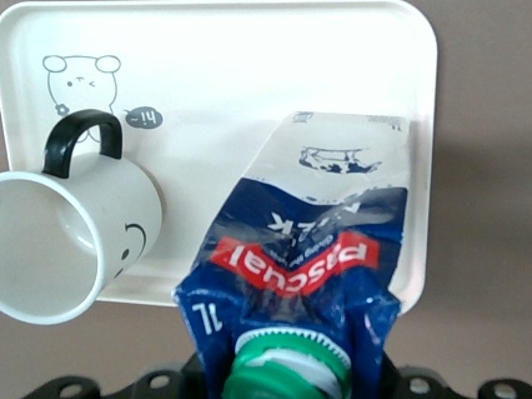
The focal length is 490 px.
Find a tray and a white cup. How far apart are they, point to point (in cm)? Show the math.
Tray: pixel (200, 78), depth ≈ 33.3 cm
White cup: pixel (45, 238), depth ≈ 34.2 cm
Offset across the image ≈ 15.9 cm
Depth offset = 34.2 - 33.3 = 0.9 cm
Distance = √(offset across the image² + depth offset²) = √(15.9² + 0.9²) = 15.9 cm
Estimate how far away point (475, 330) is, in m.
0.352
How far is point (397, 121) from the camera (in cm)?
29.4
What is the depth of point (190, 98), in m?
0.337
